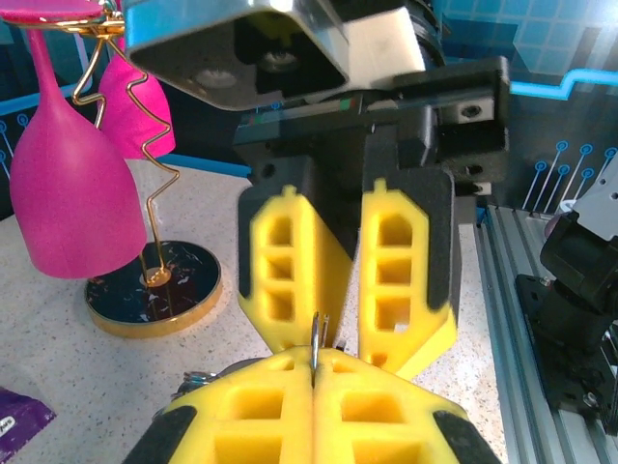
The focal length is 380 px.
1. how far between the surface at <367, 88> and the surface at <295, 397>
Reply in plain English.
Measured in 3D, the distance from the surface at <367, 88> to the surface at <295, 397> is 99 millimetres.
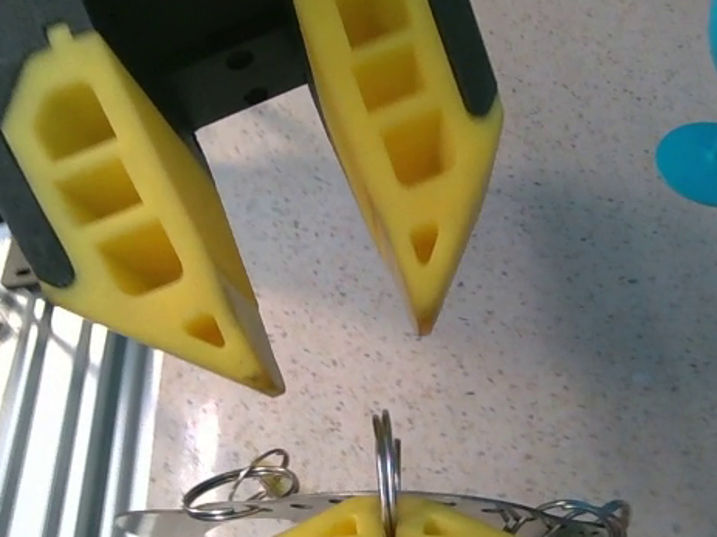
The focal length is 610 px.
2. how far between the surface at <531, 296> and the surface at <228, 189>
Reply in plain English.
Measured in 3D, the distance from the surface at <531, 296> to the surface at <228, 189> is 231 millimetres.
